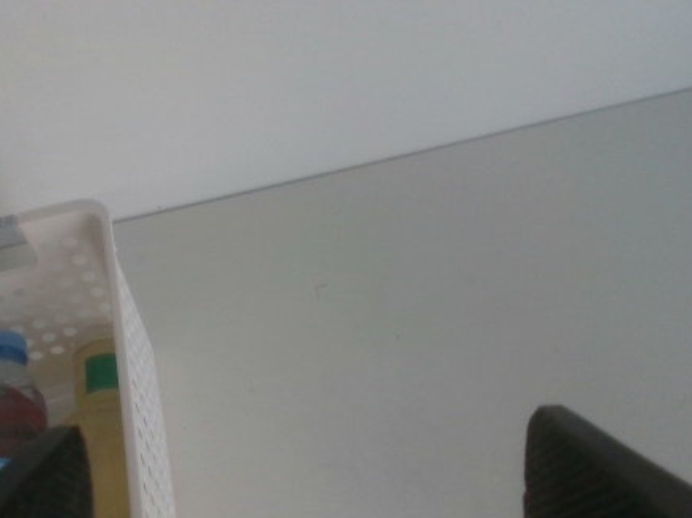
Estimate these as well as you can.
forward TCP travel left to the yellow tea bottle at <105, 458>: 260 mm
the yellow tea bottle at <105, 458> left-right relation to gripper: left
